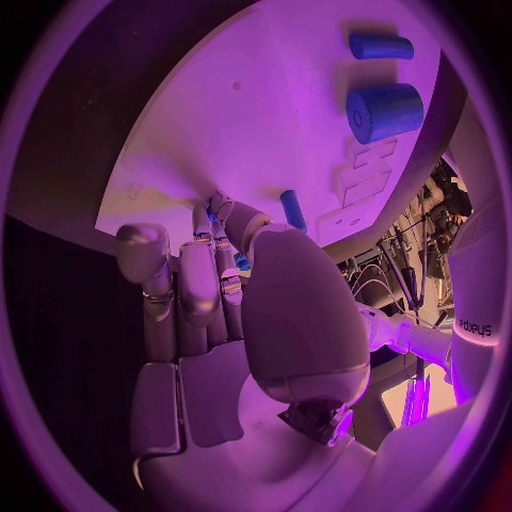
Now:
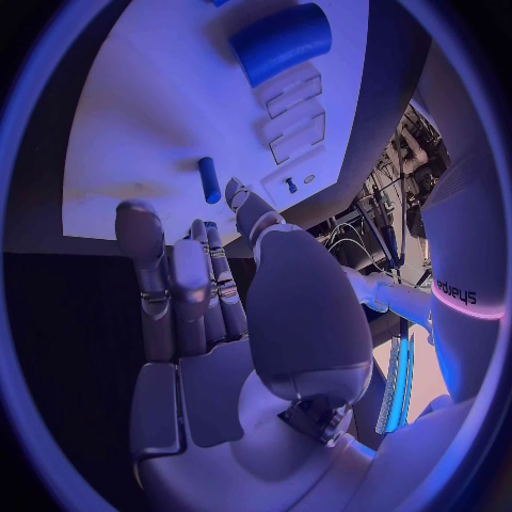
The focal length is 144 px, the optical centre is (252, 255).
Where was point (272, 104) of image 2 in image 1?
[359, 157]
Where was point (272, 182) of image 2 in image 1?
[325, 222]
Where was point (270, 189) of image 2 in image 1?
[321, 227]
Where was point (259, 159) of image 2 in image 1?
[325, 200]
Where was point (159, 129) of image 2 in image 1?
[259, 147]
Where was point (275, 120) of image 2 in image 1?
[355, 170]
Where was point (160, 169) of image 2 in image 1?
[241, 188]
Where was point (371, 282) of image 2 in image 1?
[395, 323]
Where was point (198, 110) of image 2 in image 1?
[301, 142]
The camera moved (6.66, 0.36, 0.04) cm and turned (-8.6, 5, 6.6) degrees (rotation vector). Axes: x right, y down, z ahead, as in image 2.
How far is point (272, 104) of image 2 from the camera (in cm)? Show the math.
Same point in image 1: (359, 157)
Lens distortion: too large to triangulate
Depth ≈ 9.9 cm
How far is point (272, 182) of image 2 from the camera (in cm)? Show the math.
Same point in image 1: (325, 222)
Lens distortion: too large to triangulate
Depth ≈ 22.8 cm
